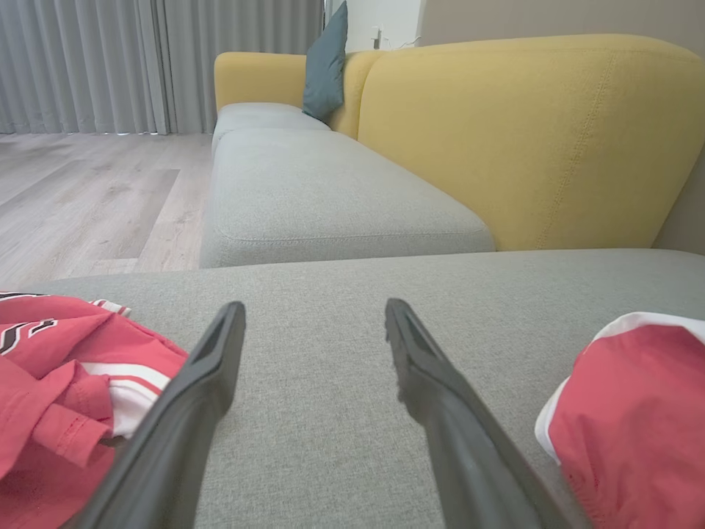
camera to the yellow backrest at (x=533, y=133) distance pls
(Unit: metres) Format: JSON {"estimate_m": 0.699}
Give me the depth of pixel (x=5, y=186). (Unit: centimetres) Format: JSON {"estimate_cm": 164.7}
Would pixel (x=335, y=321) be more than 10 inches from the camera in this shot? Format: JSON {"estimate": true}
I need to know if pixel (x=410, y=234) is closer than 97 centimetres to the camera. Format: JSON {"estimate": true}
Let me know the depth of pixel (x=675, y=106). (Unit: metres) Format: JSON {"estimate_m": 0.628}
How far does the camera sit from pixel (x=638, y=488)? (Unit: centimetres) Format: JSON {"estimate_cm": 16.8}
